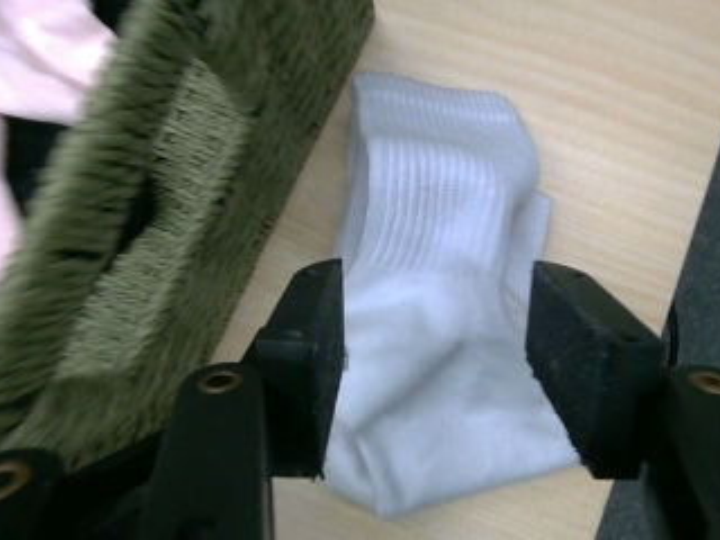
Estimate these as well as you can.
more remote of the surface at (358,169) and the surface at (140,365):
The surface at (358,169)
which farther the white sock @ (442,226) vs the surface at (226,37):
The white sock @ (442,226)
depth of the surface at (586,253):
20 centimeters
distance from camera to the surface at (399,394):
17 centimeters
the surface at (374,268) depth estimate:
18 centimeters
measured depth of the surface at (442,50):
21 centimeters
